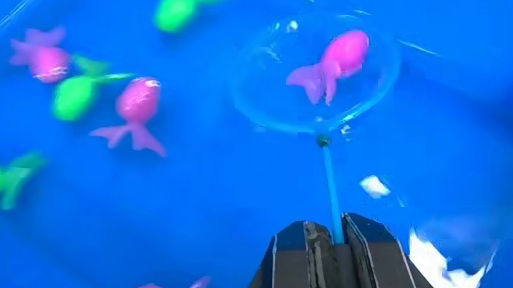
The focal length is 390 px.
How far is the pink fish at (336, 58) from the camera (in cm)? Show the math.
Real span: about 3.4 cm
Opposite edges: (306, 93), (361, 30)
Apparent span = sqrt((361 - 306)^2 + (93 - 30)^2) = 84 px
Depth = focal length * real span / apparent span = 390 * 3.4 / 84 = 15.8 cm
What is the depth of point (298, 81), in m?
0.17
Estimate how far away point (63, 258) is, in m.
0.17
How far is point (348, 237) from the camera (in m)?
0.09
